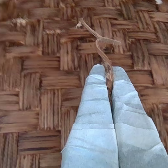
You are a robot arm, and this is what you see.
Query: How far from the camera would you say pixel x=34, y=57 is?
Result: 17.1 centimeters
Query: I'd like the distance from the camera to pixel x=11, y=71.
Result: 16.5 centimeters
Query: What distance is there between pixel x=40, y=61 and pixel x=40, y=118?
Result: 4.9 centimeters
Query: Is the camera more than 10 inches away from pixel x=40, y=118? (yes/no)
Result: no
